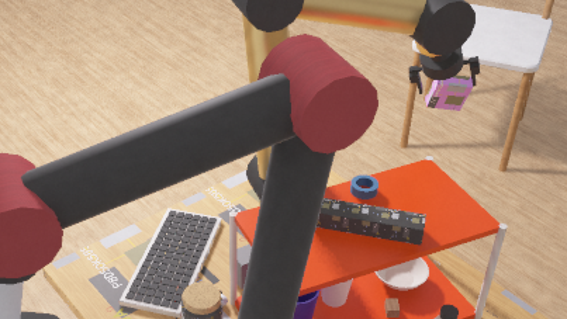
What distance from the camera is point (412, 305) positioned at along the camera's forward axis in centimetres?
157.0

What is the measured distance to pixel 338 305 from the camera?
5.105ft

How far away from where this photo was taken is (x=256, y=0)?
4.320ft

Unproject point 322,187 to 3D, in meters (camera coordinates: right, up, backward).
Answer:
(0.047, -0.035, -0.979)

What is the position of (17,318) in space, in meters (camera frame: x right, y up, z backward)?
(-0.319, -0.191, -0.910)

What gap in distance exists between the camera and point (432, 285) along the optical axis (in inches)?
63.63

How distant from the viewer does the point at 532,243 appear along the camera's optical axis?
2809 mm

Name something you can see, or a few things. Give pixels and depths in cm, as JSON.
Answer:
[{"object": "keyboard", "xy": [170, 262], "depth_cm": 163.6}, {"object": "box", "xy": [372, 221], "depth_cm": 137.5}]

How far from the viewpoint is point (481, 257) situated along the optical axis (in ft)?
8.994

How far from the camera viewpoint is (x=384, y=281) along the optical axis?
5.170 feet

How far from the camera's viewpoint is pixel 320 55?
90.6 cm
